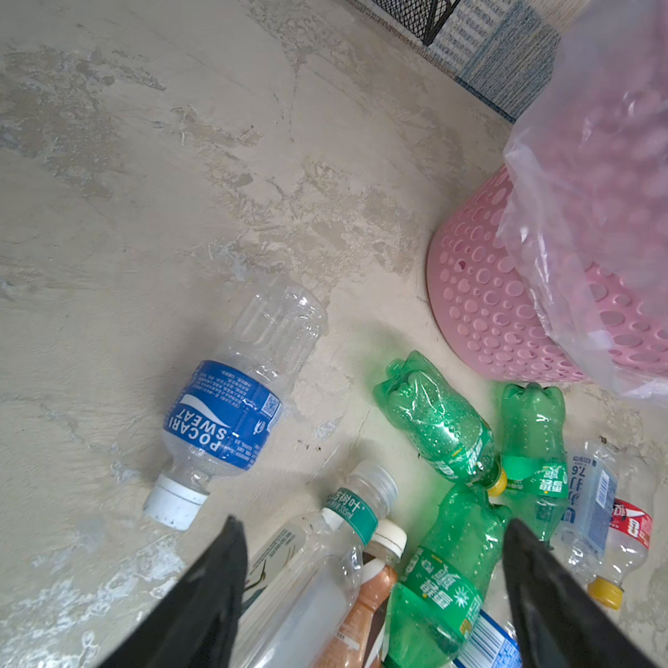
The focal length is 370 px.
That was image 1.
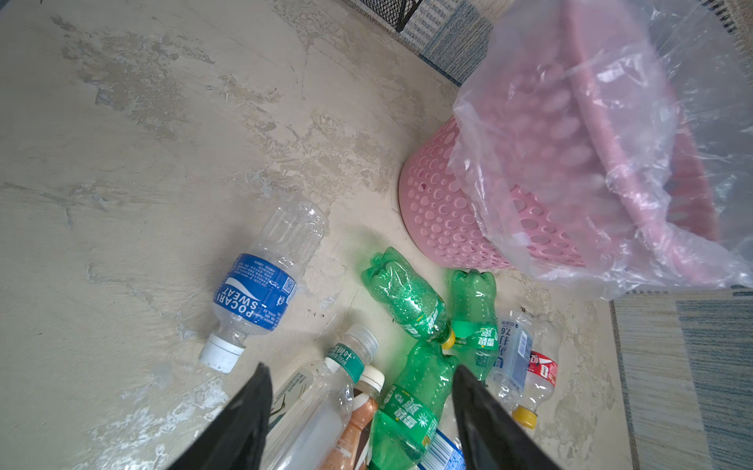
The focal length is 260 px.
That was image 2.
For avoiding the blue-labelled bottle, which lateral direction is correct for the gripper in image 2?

Right.

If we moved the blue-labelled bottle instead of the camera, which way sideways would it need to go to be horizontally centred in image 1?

Right.

